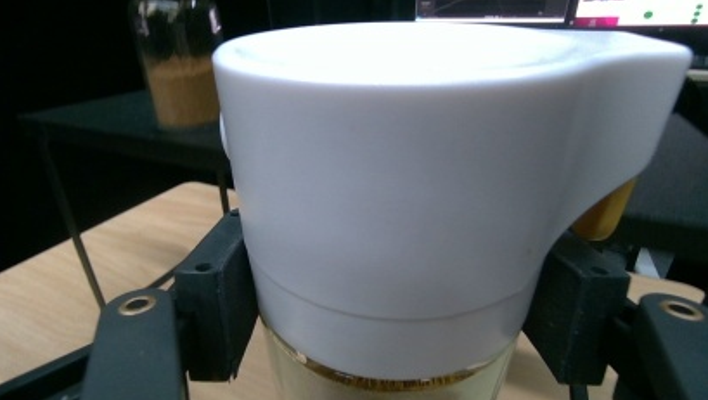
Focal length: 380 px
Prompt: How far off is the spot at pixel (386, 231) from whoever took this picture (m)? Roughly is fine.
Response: It's 0.05 metres away.

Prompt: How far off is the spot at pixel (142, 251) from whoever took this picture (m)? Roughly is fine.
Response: It's 0.50 metres away.

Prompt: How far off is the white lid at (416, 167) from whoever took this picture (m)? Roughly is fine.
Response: It's 0.05 metres away.

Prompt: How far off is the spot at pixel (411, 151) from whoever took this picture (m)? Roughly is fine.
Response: It's 0.05 metres away.

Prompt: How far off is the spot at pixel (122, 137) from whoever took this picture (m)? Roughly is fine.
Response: It's 0.25 metres away.

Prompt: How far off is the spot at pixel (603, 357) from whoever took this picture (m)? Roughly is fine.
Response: It's 0.07 metres away.

